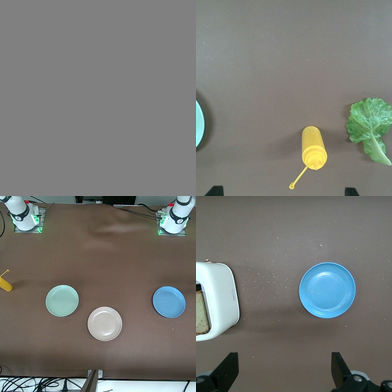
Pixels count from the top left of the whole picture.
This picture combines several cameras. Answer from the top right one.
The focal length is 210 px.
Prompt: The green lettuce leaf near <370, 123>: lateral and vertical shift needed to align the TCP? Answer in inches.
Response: 7.3 inches right, then 0.2 inches up

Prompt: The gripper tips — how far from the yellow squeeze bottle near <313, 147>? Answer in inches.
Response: ~9.1 inches

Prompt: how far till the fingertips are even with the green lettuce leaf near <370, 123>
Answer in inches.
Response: ~13.1 inches

